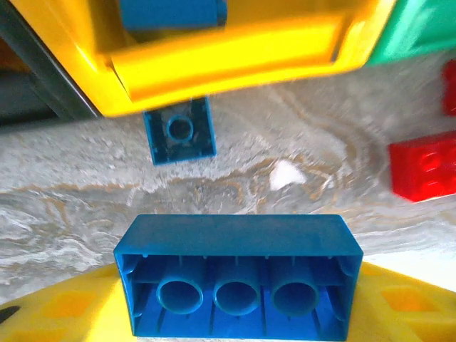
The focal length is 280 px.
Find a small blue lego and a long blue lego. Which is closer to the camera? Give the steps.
Small blue lego: pixel (179, 130), depth ≈ 13.8 cm
Long blue lego: pixel (203, 276), depth ≈ 7.5 cm
Comparison: 7.5 < 13.8
Closer: long blue lego
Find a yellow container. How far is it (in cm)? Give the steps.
Position in the image: (273, 40)
Edge pixels: (57, 58), (367, 58)
Apparent span = 367 - 57 = 310 px
Real span ≈ 12.1 cm
Depth = focal length * real span / apparent span = 280 * 12.1 / 310 = 10.9 cm
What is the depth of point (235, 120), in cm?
15.8
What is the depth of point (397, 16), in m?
0.103
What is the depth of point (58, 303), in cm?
6.9
